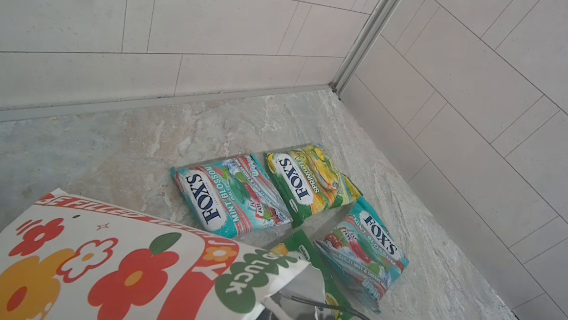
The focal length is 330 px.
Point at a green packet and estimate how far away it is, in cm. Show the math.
Location: (314, 189)
Endpoints: (296, 146), (326, 209)
Apparent size = √((326 - 296)² + (209 - 146)²) = 70 px
Physical size ≈ 13.0 cm
Distance = focal length · physical size / apparent size = 330 · 13.0 / 70 = 61.3 cm
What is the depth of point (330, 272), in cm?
51.1
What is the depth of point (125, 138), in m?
0.497
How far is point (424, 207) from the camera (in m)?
0.729
